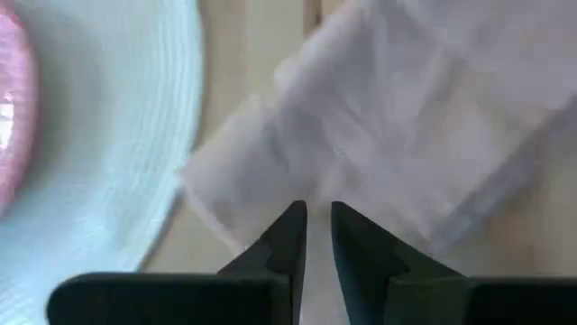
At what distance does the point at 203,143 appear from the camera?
0.168m

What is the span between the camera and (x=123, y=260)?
0.167 meters

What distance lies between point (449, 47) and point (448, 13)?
17 mm

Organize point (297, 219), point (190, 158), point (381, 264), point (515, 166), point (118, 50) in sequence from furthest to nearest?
point (118, 50) > point (190, 158) > point (515, 166) > point (297, 219) > point (381, 264)

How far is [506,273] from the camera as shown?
5.05 inches

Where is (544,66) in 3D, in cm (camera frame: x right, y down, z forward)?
(11.4, -4.5, 13.0)

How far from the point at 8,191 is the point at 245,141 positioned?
0.148 meters

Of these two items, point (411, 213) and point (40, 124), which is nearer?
point (411, 213)

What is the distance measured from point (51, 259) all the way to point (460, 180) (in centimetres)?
23.2

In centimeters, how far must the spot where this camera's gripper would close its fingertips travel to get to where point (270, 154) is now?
4.9

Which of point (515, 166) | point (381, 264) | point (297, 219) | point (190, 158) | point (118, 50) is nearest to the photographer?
point (381, 264)

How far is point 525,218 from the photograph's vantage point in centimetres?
13.0

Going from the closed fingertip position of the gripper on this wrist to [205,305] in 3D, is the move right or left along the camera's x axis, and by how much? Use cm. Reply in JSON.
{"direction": "left", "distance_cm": 2.0}

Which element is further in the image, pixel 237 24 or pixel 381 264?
pixel 237 24

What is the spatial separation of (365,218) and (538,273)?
0.098m

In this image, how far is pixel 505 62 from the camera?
13.4 centimetres

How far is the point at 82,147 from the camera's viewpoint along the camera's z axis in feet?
0.604

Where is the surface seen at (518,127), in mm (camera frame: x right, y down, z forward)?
(102, -17, 130)

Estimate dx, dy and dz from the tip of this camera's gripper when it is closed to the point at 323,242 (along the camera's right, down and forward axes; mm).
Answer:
(6, 18, 33)

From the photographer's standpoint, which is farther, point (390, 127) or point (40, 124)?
point (40, 124)

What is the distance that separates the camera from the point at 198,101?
0.173m

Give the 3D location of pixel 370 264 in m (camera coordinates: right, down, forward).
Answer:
(0.018, 0.023, 0.068)

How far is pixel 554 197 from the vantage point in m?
0.129

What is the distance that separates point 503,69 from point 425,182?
0.064 meters

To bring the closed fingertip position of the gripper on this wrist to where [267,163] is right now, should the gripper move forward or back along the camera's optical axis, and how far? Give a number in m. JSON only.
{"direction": "forward", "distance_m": 0.039}

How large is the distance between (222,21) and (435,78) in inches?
5.05

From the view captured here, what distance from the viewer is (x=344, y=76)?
0.144 m
